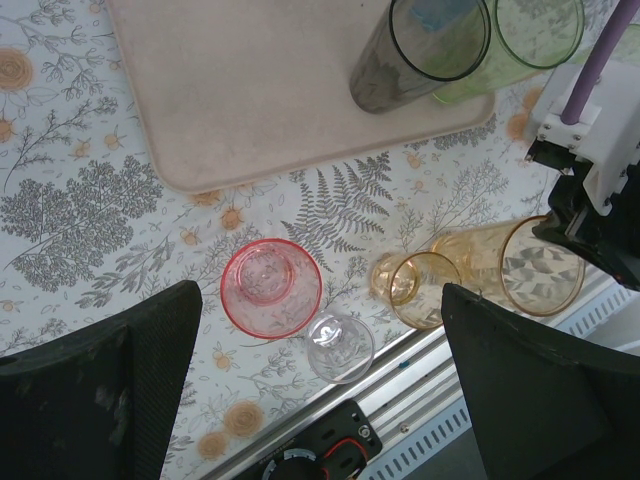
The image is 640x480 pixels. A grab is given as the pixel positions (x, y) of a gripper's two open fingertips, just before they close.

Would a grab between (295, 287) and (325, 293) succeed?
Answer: Yes

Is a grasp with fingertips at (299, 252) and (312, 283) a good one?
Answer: No

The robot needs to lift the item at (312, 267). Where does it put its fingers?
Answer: [[291, 271], [319, 254]]

